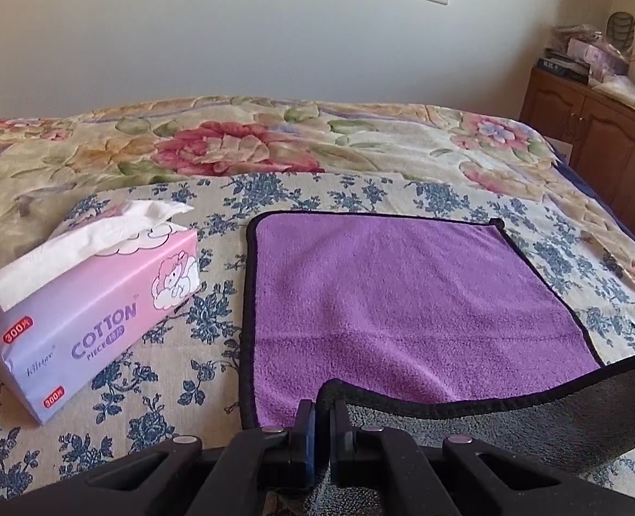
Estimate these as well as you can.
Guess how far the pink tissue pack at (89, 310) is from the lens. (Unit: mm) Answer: About 199 millimeters from the camera.
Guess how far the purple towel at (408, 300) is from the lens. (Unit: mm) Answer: About 311 millimeters from the camera.
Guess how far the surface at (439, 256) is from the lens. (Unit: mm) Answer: About 376 millimeters from the camera.
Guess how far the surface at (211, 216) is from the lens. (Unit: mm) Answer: About 406 millimeters from the camera.
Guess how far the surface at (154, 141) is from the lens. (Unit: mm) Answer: About 644 millimeters from the camera.
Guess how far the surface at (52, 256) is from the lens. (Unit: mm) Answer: About 175 millimeters from the camera.
